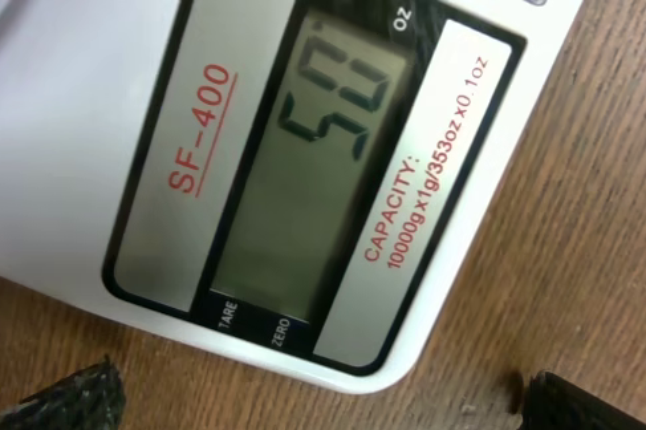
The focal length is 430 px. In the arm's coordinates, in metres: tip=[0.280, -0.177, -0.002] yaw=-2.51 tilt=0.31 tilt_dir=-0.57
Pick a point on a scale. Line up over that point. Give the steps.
Scale: at (211, 163)
Spot straight below the gripper: (330, 377)
Error right in the picture ≈ -0.018 m
Error up in the picture ≈ 0.049 m
Picture right, in the arm's axes = (cos(yaw), sin(yaw)) = (cos(-2.51), sin(-2.51)) = (-0.807, -0.590)
Picture up, in the arm's axes = (-sin(yaw), cos(yaw)) = (0.590, -0.807)
Move = error right · picture right + error up · picture up = -0.018 · (-0.807, -0.590) + 0.049 · (0.590, -0.807) = (0.043, -0.029) m
Target = tip + move = (0.280, -0.177) + (0.043, -0.029) = (0.323, -0.206) m
Distance to move = √(0.043² + (-0.029)²) = 0.052 m
Already lined up (within 0.02 m)? 0.052 ≥ 0.02, so no
